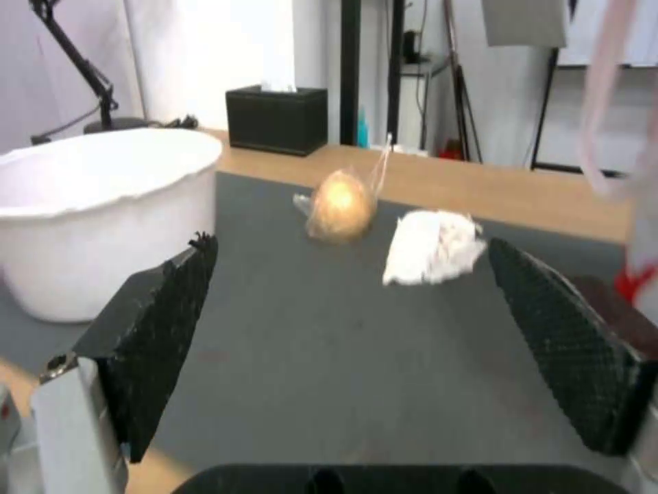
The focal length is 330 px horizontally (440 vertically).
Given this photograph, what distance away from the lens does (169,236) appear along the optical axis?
31.4cm

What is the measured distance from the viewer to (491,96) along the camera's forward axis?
2539 mm

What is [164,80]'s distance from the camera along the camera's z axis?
982mm

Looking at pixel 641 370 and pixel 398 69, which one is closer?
pixel 641 370

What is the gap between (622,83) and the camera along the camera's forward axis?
85.46 inches

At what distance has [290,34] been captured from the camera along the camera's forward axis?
2.574ft

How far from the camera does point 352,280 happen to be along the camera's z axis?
0.36m

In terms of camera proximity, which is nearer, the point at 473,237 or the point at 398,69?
the point at 473,237

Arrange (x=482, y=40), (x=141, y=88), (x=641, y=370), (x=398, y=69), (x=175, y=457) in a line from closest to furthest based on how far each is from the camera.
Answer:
(x=641, y=370)
(x=175, y=457)
(x=141, y=88)
(x=398, y=69)
(x=482, y=40)

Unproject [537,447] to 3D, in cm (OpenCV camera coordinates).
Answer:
(13.5, 9.9, 21.5)

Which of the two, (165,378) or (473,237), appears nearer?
(165,378)

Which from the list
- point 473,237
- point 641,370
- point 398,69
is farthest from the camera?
point 398,69

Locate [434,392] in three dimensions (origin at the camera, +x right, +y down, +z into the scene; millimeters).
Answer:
(78, 83, 249)

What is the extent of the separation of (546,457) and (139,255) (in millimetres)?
332

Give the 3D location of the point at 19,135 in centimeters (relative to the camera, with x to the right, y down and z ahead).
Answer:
(-95.6, -25.0, 103.1)

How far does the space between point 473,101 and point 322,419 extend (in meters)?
2.77

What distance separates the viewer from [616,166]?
2330mm

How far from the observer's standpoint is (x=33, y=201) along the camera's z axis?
14.30 inches

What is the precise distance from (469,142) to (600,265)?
255.5 cm

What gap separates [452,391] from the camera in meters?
0.25

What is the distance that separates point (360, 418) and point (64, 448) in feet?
0.66

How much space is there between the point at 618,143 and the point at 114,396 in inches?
121.18

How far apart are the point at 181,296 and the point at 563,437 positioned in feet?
0.81
